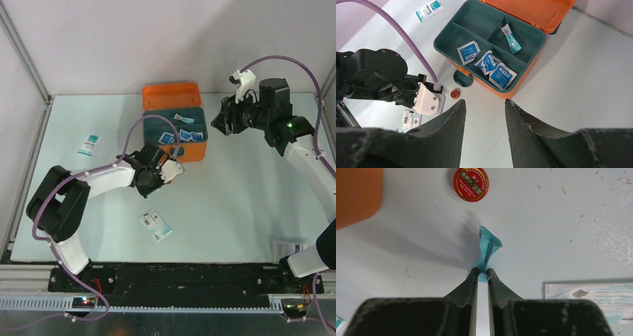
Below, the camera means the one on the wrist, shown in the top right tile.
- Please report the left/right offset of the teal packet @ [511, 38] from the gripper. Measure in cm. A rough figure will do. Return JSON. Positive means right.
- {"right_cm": 6}
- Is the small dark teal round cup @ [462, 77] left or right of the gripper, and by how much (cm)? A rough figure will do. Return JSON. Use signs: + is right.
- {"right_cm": -5}
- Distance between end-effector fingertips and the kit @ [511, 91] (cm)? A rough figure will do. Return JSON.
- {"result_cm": 17}
